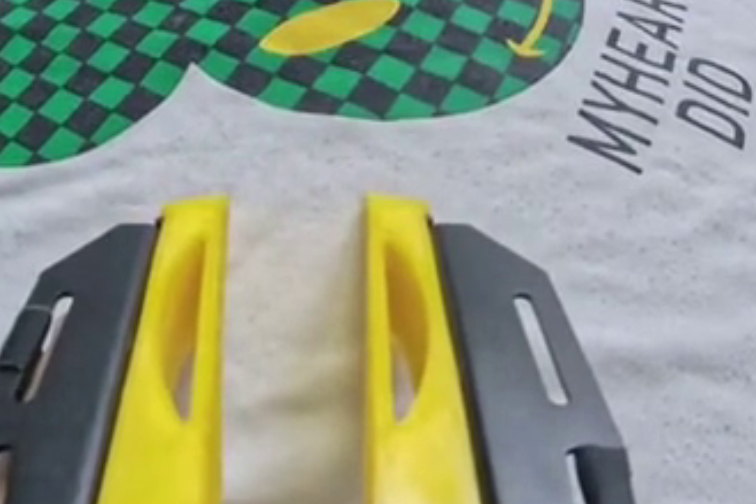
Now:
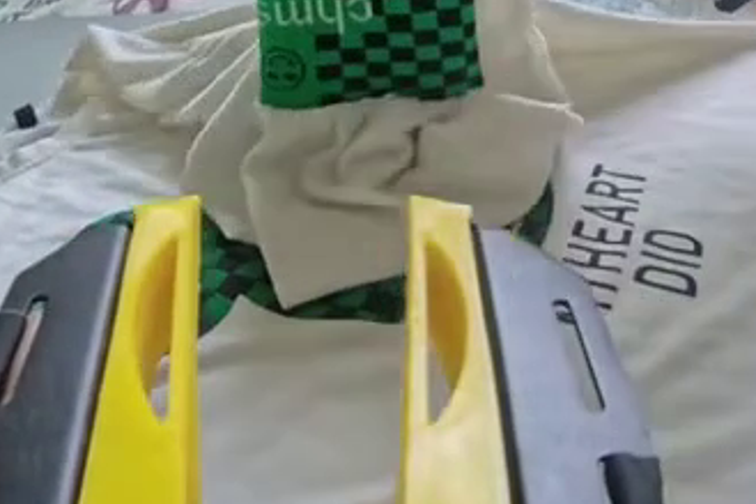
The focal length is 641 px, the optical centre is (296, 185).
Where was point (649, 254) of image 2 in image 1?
[693, 86]
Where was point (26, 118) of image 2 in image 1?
out of view
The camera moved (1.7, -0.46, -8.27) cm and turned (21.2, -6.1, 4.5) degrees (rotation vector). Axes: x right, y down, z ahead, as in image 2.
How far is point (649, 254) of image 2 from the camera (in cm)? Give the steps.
Match in image 1: (693, 86)
Lens distortion: too large to triangulate
Depth by eye ≈ 34.1 cm
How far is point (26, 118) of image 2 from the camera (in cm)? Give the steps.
Match in image 1: out of view, so can't triangulate
Depth by eye ≈ 67.5 cm
